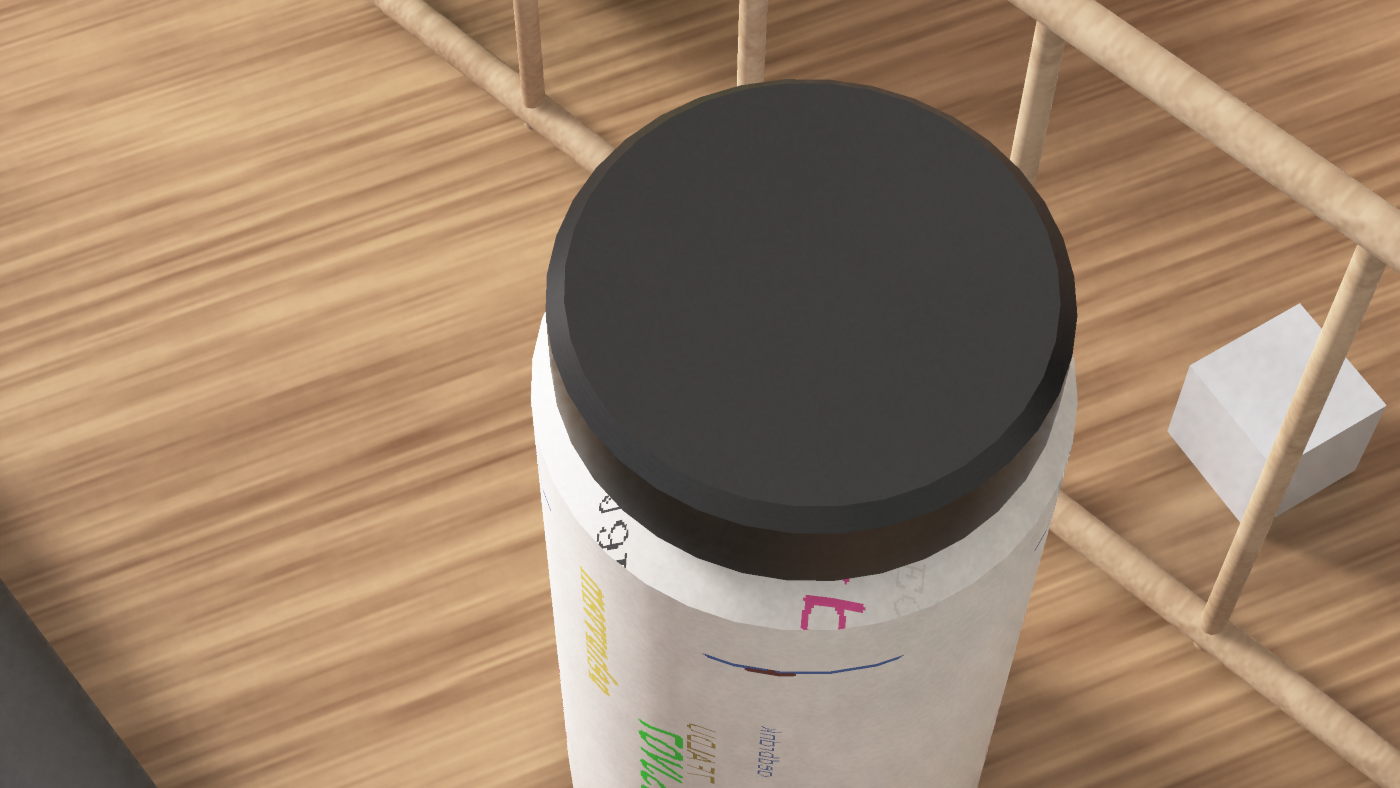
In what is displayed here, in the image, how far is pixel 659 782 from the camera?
0.32 meters

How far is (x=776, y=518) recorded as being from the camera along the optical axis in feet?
0.84

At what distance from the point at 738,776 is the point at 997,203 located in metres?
0.08

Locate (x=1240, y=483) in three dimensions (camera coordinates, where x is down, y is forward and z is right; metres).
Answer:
(0.014, 0.397, 0.082)

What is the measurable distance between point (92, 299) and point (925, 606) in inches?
7.72

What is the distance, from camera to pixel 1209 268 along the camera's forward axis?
426 mm

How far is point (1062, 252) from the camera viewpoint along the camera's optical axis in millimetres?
273

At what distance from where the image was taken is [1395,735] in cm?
38.7

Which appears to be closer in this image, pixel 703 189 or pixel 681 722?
pixel 703 189

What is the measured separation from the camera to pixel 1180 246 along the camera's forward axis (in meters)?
0.43

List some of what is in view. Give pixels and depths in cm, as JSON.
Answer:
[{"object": "cube", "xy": [1254, 406], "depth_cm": 39.0}]

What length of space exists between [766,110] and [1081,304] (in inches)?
6.06

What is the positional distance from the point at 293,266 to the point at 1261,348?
0.15 meters

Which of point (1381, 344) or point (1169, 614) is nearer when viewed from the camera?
point (1169, 614)

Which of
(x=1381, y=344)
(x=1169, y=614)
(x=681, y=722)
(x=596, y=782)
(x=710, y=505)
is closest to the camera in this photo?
(x=710, y=505)

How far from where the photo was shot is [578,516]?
0.28 m

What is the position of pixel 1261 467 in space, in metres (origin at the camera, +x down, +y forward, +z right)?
(0.011, 0.388, 0.084)

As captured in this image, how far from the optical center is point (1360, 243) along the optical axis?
294 millimetres
